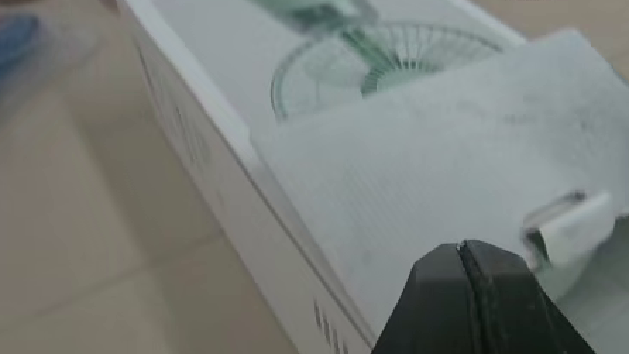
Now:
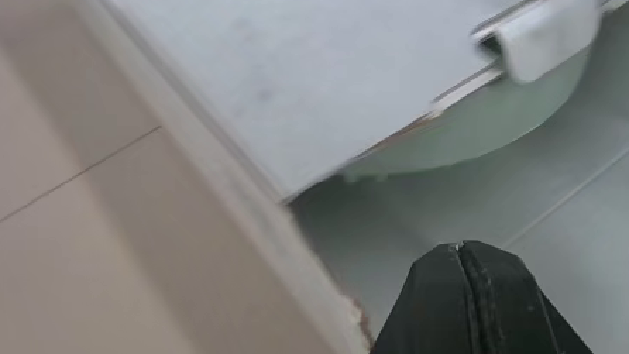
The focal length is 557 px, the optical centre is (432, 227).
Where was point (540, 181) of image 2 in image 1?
hidden
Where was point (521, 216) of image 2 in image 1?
out of view
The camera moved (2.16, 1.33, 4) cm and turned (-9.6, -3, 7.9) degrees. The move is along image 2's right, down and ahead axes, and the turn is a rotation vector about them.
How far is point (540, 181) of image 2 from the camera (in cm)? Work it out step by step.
Match in image 1: hidden, so can't triangulate
Estimated depth ≈ 19.9 cm
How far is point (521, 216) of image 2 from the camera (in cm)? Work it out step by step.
Match in image 1: out of view, so can't triangulate
Estimated depth ≈ 19.1 cm
